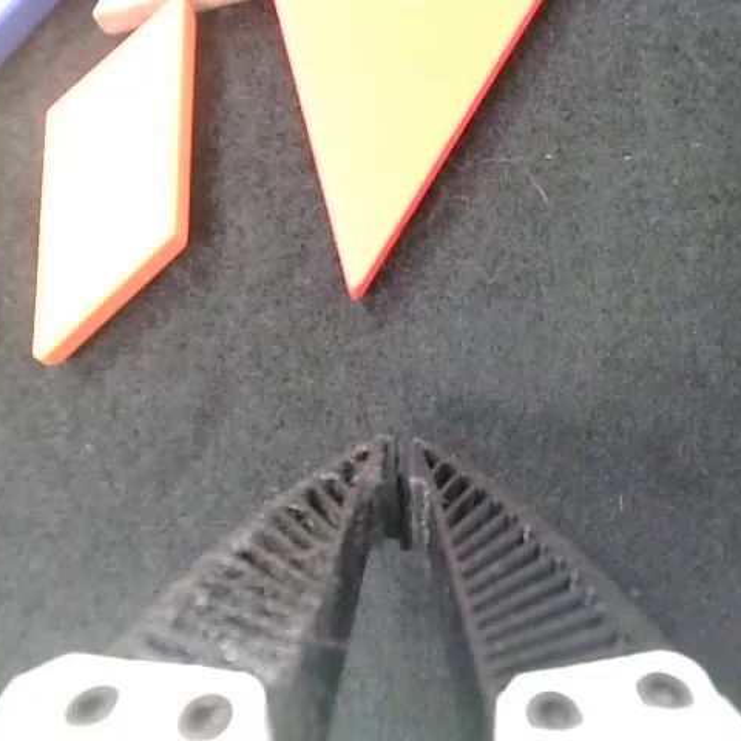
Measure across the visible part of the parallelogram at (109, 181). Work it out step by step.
True size ≈ 2.7 cm
Edges: (41, 178), (191, 186)
Size in the image = √((191 − 41)² + (186 − 178)²) = 150 px
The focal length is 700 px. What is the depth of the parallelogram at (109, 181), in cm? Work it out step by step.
Distance = focal length × true size / size in the image = 700 × 2.7 / 150 = 12.6 cm
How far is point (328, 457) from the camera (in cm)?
13.1
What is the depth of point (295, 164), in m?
0.14
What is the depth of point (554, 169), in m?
0.14
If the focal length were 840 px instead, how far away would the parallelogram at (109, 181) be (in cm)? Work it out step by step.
Distance = focal length × true size / size in the image = 840 × 2.7 / 150 = 15.1 cm
